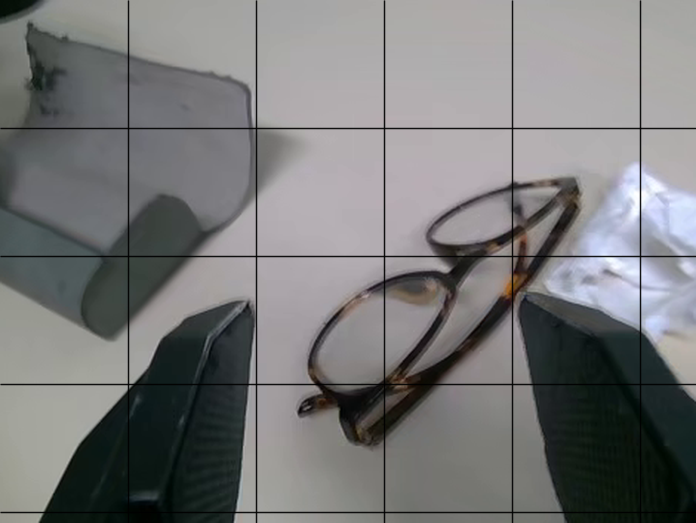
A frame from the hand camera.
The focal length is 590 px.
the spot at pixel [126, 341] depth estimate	20.9 cm
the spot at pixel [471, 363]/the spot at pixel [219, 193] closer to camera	the spot at pixel [471, 363]
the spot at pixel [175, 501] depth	6.0 cm
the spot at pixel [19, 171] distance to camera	26.0 cm
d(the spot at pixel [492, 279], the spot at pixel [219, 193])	11.8 cm
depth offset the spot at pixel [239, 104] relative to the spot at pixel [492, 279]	3.2 cm
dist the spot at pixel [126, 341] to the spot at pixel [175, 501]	16.1 cm
